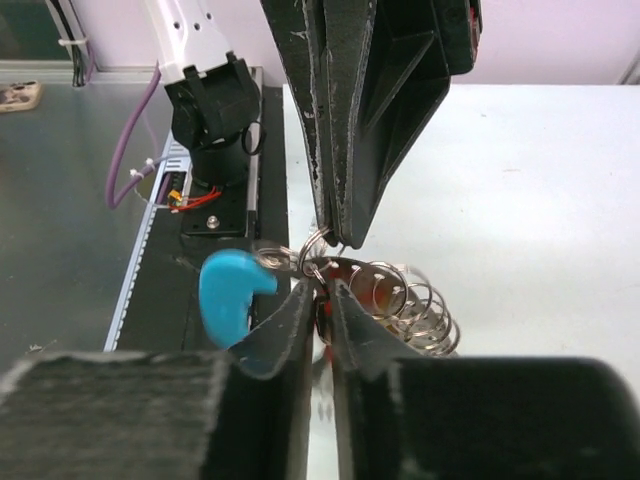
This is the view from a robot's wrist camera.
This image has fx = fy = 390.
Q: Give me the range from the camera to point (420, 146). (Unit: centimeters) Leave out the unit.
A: 56.8
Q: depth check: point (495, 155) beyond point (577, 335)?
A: yes
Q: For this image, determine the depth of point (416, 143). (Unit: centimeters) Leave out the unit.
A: 57.1
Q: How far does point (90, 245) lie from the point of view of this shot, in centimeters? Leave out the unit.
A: 41.5
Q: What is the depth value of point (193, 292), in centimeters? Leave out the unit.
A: 38.0
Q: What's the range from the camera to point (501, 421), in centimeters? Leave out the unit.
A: 3.1
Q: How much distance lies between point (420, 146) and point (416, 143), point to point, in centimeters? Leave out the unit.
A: 0.8
